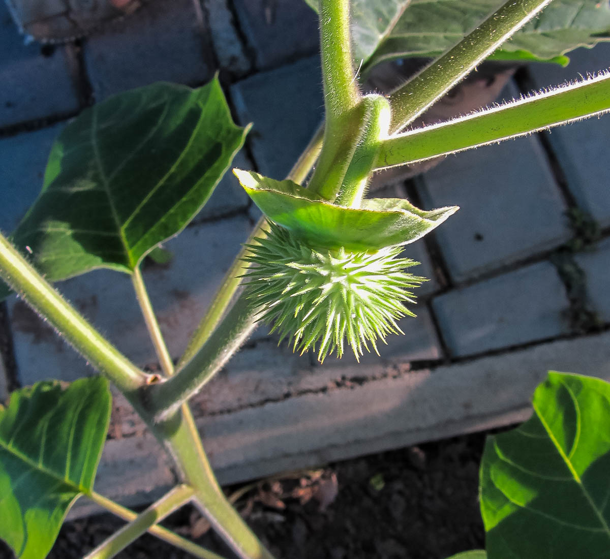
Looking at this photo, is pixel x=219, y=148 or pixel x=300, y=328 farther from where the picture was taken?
My answer is pixel x=219, y=148.
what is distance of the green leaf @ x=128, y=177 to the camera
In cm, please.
It's about 28.3 cm away.
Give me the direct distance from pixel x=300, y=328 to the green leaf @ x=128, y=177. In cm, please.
Approximately 12.0 cm.
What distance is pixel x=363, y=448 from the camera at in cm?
Around 41.3 cm.
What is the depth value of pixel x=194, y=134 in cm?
Around 27.6 cm.
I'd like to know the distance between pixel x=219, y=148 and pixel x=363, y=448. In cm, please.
Around 20.3 cm.
